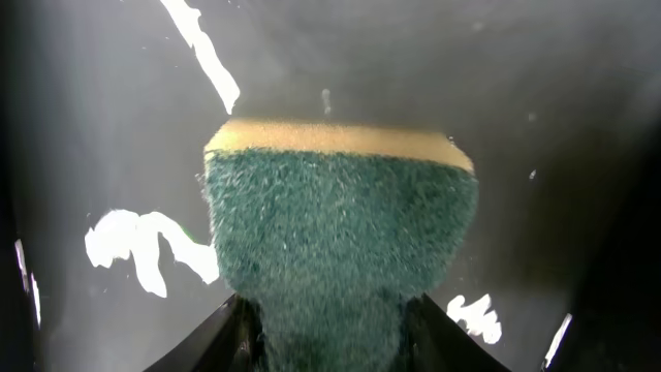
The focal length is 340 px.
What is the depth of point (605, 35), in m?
0.080
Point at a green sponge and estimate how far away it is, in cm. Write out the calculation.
Location: (341, 222)
Edge pixels: (213, 245), (455, 249)
Size in pixels = √((455 - 213)² + (249 - 245)²) = 242 px
Real size ≈ 5.0 cm
Distance = focal length · real size / size in pixels = 340 · 5.0 / 242 = 7.0 cm
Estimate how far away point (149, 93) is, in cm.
8.5
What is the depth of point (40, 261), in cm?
10.0
